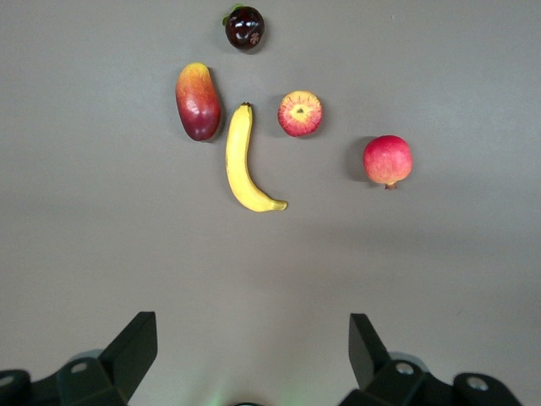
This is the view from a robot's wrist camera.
the spot at pixel 511,246 z distance from camera:
58 centimetres.
distance from the spot at pixel 511,246 to the spot at pixel 449,212:
13 centimetres.
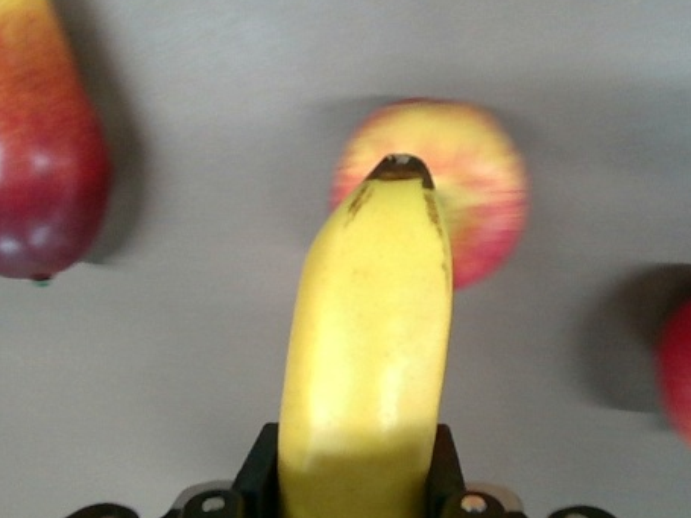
the spot at pixel 204,508 z distance from camera:
12 centimetres.
distance from the spot at pixel 416,435 to the spot at pixel 579,307:
17 centimetres.
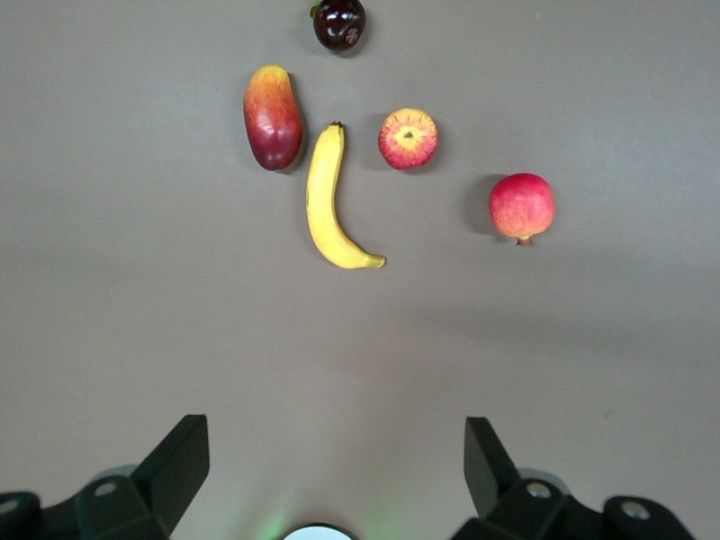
the spot at pixel 433,132 z distance from camera:
49 centimetres.
distance from the spot at pixel 500,468 to the spot at pixel 18,305:
76 centimetres.
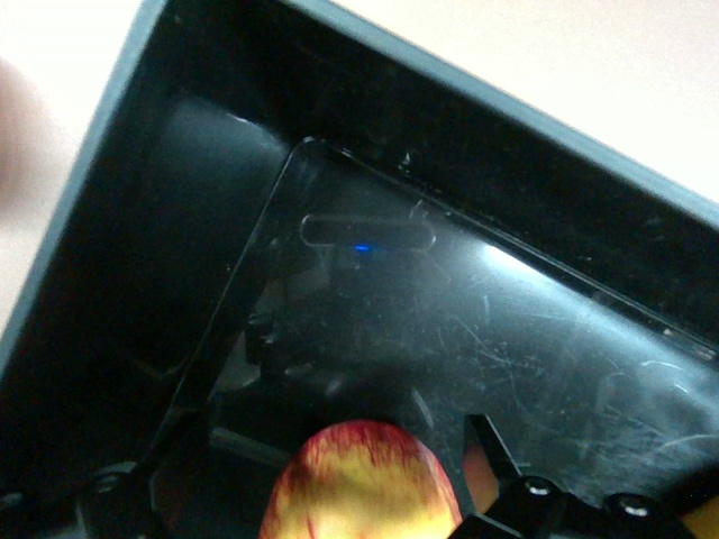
the spot at pixel 157,291 z distance from camera:
12 centimetres.
distance from the spot at pixel 38,498 to the spot at pixel 196,26:
12 centimetres.
